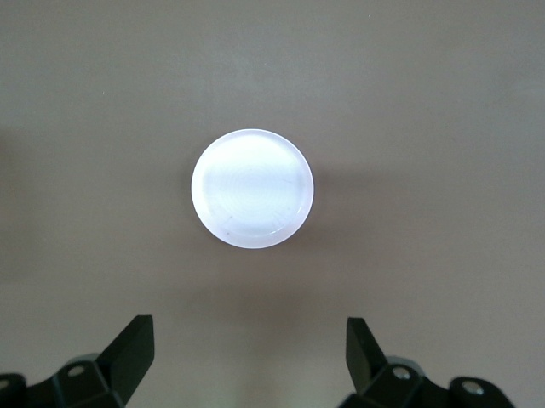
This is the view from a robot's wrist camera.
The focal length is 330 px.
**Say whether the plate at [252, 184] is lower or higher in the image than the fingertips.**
higher

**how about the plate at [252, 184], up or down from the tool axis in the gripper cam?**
up

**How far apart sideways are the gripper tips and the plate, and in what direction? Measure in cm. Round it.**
left 2

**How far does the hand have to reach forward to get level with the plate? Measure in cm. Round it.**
36

